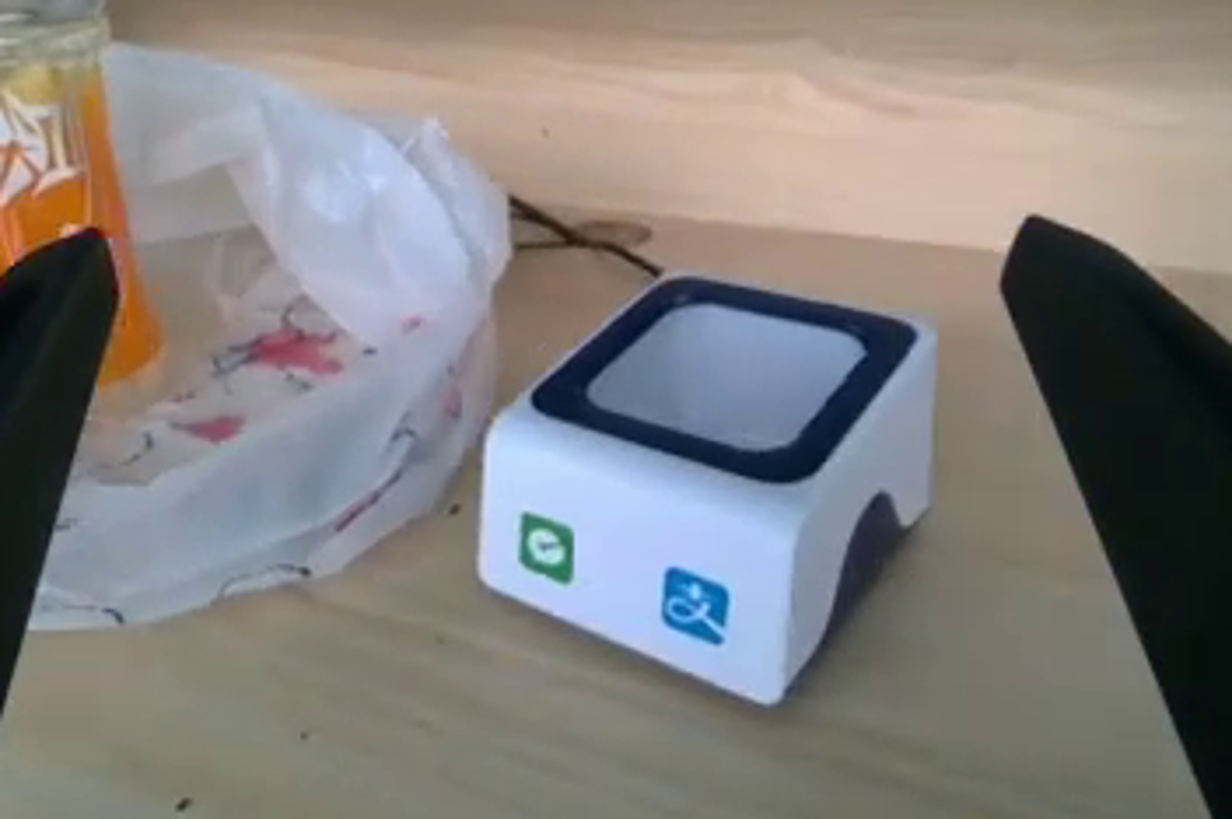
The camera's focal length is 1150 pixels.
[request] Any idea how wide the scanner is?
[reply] 112 mm.
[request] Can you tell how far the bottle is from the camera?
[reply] 415 mm.
